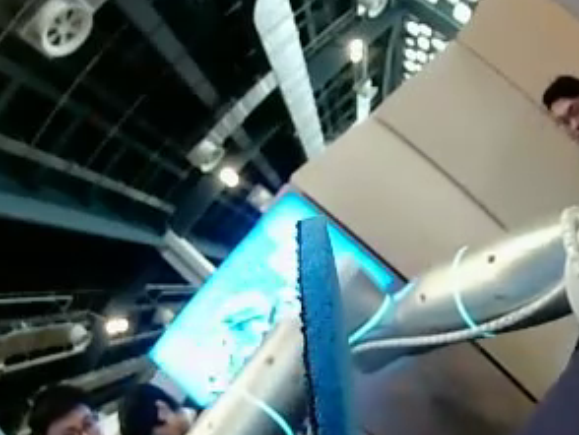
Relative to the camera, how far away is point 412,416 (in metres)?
1.859

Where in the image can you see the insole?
(327,376)

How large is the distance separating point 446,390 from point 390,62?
6.307 metres

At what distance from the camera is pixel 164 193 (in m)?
7.034

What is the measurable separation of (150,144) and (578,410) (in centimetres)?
649.6

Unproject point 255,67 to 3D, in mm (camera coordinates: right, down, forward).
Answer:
(-590, -2390, 6274)

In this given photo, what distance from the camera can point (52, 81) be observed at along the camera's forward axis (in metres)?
4.213

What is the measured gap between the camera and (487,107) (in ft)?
7.251

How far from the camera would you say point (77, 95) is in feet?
15.250

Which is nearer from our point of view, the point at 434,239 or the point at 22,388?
the point at 434,239

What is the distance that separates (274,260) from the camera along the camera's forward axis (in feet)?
6.202

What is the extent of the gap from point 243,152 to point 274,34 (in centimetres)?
251.5

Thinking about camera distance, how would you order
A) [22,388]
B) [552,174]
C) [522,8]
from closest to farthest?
[522,8] → [552,174] → [22,388]

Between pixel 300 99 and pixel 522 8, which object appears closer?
pixel 522 8

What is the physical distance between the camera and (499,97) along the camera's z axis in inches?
87.13

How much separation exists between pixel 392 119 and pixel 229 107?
4.544 meters

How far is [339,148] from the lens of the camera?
216.6 centimetres

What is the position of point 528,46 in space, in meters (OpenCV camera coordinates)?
(1.273, -1.076, 1.958)
